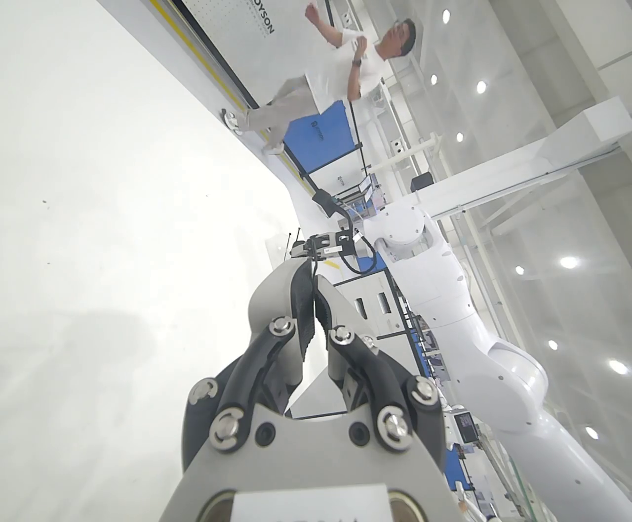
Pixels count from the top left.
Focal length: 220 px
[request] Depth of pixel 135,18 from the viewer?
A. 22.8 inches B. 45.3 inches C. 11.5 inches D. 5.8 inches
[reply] B
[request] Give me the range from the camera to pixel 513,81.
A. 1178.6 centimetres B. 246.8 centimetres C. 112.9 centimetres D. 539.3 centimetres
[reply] B
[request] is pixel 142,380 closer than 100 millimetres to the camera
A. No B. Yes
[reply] A
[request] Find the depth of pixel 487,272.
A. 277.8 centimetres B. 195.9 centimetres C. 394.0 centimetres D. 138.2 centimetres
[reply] C
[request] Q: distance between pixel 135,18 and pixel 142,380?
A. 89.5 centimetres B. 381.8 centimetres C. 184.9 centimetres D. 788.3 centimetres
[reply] C
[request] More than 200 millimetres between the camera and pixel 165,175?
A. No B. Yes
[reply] B
